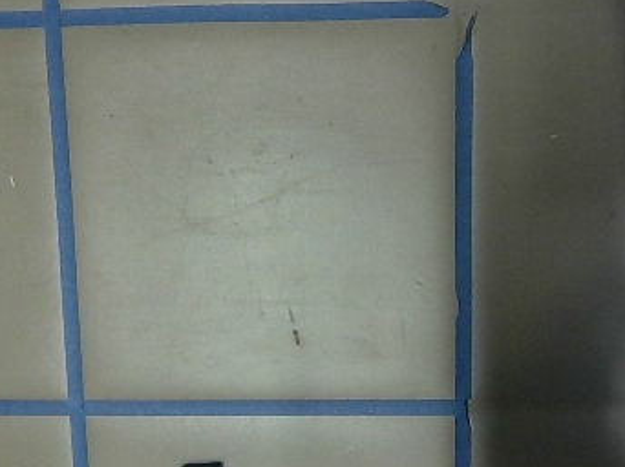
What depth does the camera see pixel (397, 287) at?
50.6 centimeters
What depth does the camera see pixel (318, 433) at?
52.8 centimeters
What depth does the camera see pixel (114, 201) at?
52.3 centimeters
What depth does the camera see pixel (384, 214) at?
50.0 centimeters
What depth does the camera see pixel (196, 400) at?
53.6 centimeters
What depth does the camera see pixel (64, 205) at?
52.8 centimeters
